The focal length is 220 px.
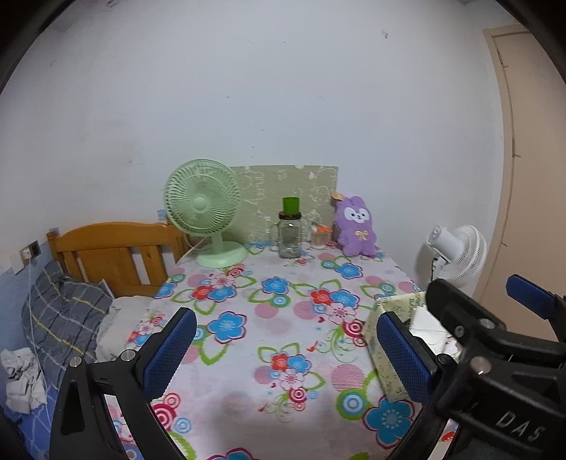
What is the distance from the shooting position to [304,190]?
2.493 ft

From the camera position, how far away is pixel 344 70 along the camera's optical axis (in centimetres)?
57.5

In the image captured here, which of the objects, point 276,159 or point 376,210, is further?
point 376,210

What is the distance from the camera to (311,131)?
674 mm

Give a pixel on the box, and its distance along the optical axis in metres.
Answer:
(385, 369), 0.263 metres

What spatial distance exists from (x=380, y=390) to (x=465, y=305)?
11.42 inches

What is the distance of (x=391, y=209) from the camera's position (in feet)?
2.645

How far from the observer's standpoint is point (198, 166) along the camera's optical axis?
19.26 inches

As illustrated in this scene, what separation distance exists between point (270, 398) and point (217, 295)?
0.996ft

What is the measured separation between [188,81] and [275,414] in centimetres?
94.6

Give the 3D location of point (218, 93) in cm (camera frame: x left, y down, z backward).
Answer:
(23.0, -53.0, -59.0)

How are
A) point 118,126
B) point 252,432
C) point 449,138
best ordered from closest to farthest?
point 252,432 < point 118,126 < point 449,138

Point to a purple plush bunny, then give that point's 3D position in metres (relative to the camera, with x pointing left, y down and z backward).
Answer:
[356,226], at (-0.234, -0.068, -0.694)

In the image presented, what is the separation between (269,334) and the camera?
1.311 feet

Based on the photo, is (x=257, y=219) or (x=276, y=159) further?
(x=257, y=219)

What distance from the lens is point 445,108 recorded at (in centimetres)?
62.4

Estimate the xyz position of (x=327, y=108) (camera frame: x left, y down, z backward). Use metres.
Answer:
(-0.145, -0.487, -0.641)

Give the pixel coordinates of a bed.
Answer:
[64,312]

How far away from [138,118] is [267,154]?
21.35 inches

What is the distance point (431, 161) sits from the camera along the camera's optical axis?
0.731 m
